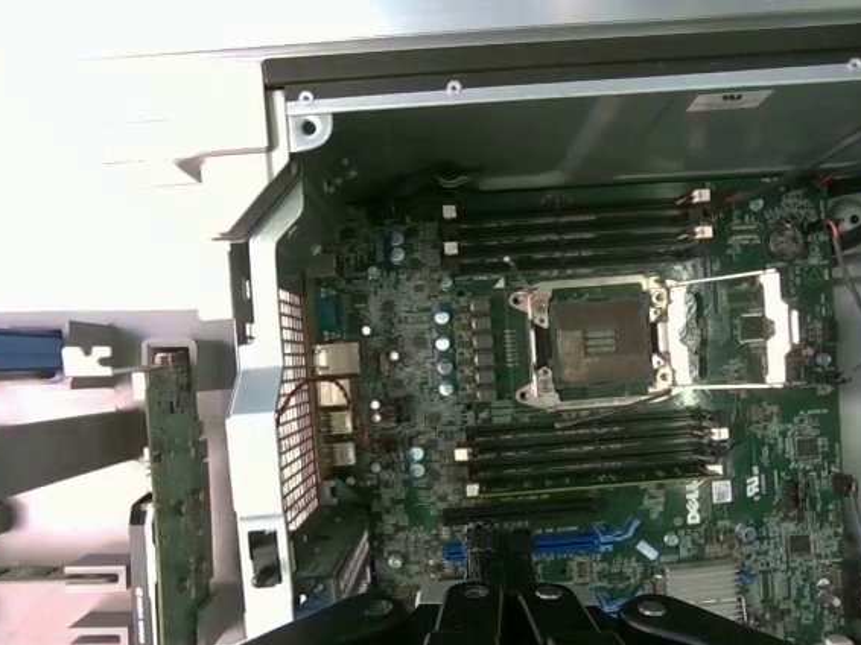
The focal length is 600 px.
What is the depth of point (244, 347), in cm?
21.6
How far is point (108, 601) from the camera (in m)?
0.364
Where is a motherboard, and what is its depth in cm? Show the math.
Position in the image: (594, 368)
Edge pixels: (567, 190), (580, 584)
Size in pixels = √((580 - 567)² + (584 - 190)²) = 394 px
Physical size ≈ 23.2 cm
Distance from the camera = focal length · physical size / size in pixels = 600 · 23.2 / 394 = 35.3 cm
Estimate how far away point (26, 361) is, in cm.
29.9
